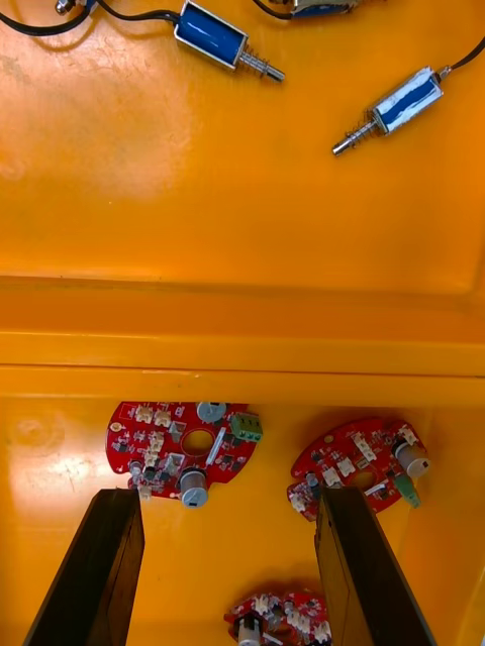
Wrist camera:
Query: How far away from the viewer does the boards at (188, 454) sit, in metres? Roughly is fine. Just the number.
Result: 0.24
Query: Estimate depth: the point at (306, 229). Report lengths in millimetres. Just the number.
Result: 214
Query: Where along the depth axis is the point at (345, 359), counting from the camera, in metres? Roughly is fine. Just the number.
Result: 0.17
